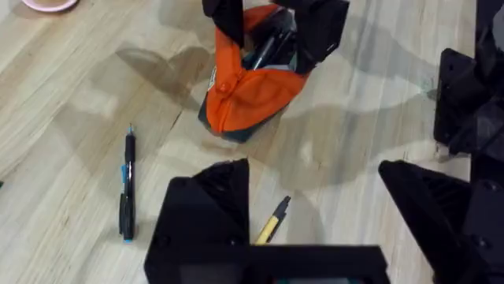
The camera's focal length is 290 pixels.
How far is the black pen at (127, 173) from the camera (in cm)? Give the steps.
Actual size ≈ 12.9 cm
Edges: (127, 135), (127, 241)
Size in pixels = 241 − 135 = 106 px
Distance = focal length × actual size / size in pixels = 290 × 12.9 / 106 = 35.3 cm
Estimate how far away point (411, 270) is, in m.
0.382
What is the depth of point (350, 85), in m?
0.473
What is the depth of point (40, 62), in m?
0.386
